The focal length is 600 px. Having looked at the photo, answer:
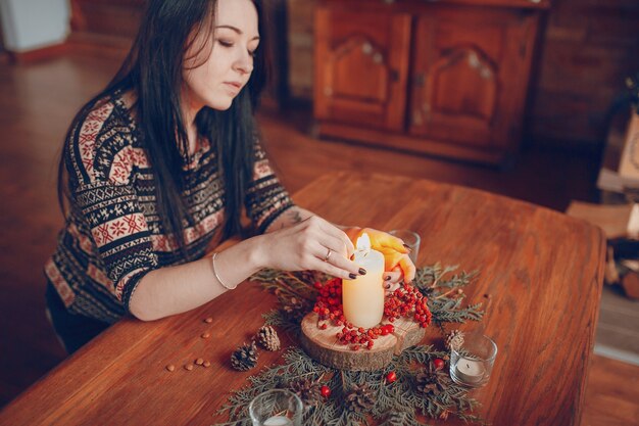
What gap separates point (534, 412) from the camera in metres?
0.87

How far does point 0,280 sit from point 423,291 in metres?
2.02

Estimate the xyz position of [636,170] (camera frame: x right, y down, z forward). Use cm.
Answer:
(117, -16, 222)

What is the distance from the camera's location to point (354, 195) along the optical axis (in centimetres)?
153

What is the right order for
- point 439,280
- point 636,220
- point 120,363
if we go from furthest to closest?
point 636,220
point 439,280
point 120,363

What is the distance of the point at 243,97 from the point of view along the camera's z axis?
1.40 m

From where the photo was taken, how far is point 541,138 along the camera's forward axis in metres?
3.68

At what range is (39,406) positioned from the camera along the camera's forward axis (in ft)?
2.88

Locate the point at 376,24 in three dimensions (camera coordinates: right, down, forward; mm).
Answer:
(314, -1046, 3346)

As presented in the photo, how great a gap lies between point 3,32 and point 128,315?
528 cm

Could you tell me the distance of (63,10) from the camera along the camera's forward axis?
573 cm

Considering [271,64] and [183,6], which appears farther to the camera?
[271,64]

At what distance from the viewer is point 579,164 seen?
3.48 metres

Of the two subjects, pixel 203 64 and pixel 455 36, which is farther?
pixel 455 36

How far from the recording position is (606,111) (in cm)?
345

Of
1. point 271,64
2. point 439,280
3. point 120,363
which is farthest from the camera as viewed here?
point 271,64

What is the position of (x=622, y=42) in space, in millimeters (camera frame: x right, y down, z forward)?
(1650, -929, 3293)

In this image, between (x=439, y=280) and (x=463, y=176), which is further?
(x=463, y=176)

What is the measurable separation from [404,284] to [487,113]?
243 centimetres

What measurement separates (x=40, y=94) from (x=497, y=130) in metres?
3.46

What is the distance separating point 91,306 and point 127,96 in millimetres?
499

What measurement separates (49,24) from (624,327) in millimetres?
5525

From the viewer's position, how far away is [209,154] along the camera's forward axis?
54.5 inches
